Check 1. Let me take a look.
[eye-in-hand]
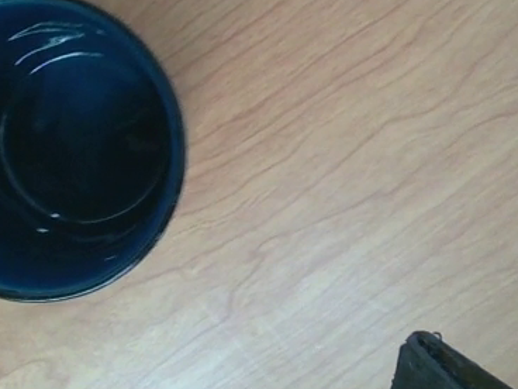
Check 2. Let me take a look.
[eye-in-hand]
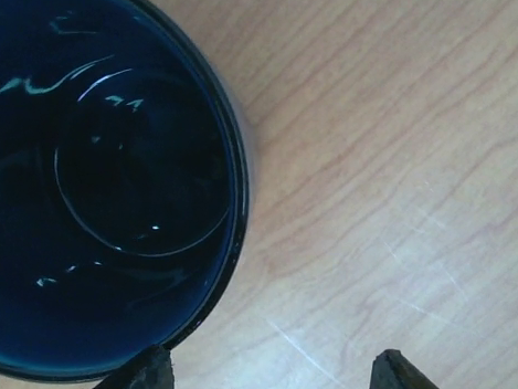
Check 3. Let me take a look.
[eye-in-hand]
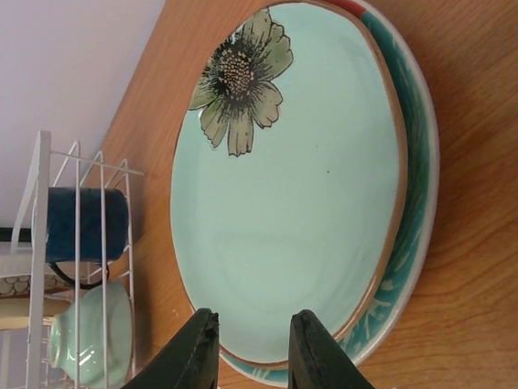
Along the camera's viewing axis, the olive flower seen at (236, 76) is 0.238 m out.
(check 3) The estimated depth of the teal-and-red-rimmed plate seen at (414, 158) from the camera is 0.133 m.
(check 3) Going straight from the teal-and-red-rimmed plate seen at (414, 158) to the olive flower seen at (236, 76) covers 0.143 m.
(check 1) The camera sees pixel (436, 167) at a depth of 0.250 m.
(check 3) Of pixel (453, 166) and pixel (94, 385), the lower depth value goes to pixel (453, 166).
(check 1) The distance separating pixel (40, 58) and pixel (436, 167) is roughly 0.175 m.
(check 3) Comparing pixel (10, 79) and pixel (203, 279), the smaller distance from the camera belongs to pixel (203, 279).
